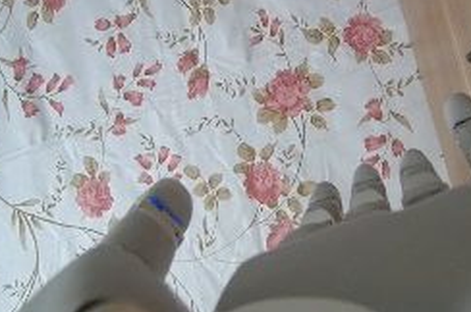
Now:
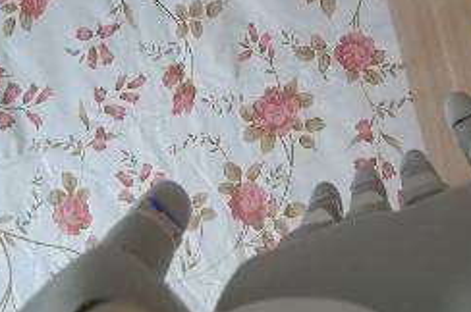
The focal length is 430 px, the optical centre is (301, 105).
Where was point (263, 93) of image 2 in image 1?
[274, 75]
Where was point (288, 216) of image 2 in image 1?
[301, 194]
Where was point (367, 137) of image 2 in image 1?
[377, 116]
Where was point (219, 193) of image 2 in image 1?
[233, 173]
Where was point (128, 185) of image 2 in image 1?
[147, 168]
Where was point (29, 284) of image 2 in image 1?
[55, 264]
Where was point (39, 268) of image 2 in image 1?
[64, 249]
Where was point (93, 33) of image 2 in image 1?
[111, 23]
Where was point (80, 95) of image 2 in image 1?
[99, 82]
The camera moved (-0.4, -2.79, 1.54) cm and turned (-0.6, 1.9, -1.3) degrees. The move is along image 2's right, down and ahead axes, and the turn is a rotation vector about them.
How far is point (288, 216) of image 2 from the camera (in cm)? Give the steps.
In image 1: (301, 194)
Lens distortion: small, but non-square pixels can throw off triangulation
Estimated depth ≈ 52.7 cm
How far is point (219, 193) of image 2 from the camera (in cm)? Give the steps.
In image 1: (233, 173)
Lens distortion: small, but non-square pixels can throw off triangulation
Estimated depth ≈ 53.3 cm
